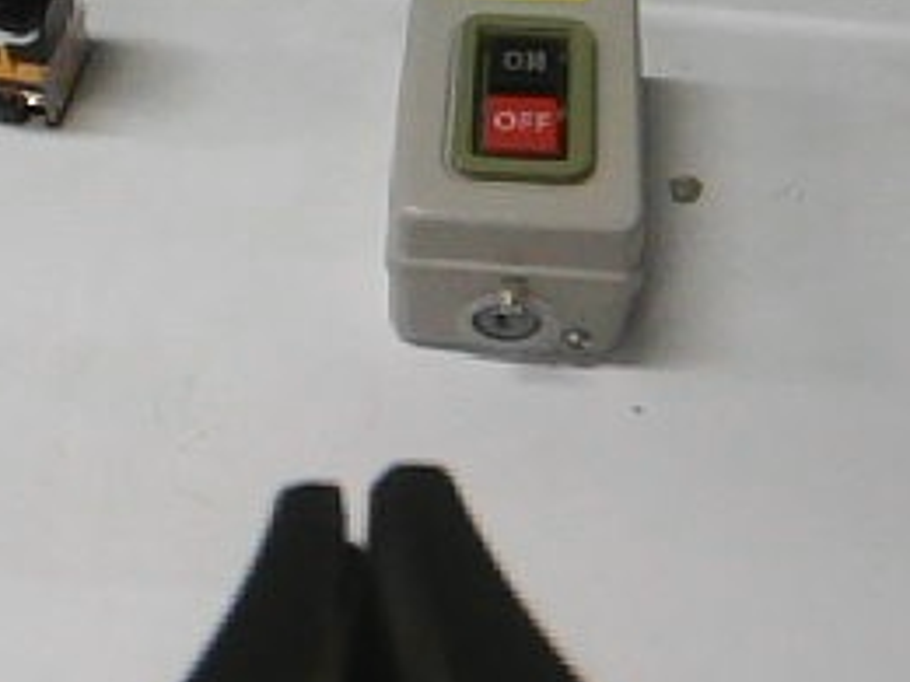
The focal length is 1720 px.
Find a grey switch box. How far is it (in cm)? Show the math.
Pixel: (519, 204)
Edge pixels: (397, 142), (638, 158)
Size in the image = √((638 - 397)² + (158 - 142)²) = 242 px
Physical size ≈ 5.6 cm
Distance from the camera = focal length × physical size / size in the image = 1720 × 5.6 / 242 = 39.8 cm
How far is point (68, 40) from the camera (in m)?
0.466
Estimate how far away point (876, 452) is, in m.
0.400
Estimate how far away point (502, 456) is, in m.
0.398
